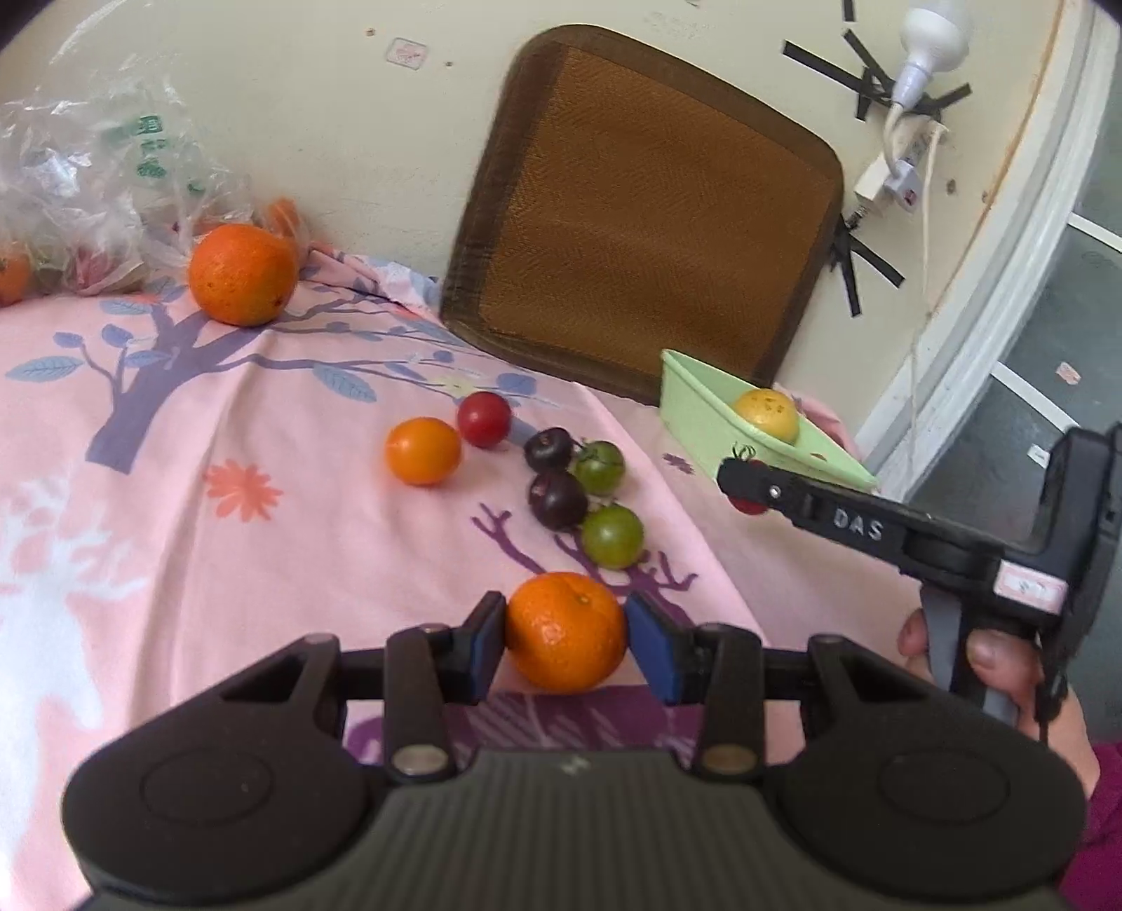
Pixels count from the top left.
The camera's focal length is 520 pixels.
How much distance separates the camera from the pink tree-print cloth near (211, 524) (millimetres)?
I'd estimate 148 mm.
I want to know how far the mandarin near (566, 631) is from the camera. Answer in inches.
It's 5.3 in away.
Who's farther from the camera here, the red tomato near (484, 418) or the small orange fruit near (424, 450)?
The red tomato is further.
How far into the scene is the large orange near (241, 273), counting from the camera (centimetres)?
I'd say 23.5 cm.
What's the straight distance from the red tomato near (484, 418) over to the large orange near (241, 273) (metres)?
About 0.169 m apart.
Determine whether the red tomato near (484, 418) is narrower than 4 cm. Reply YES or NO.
YES.
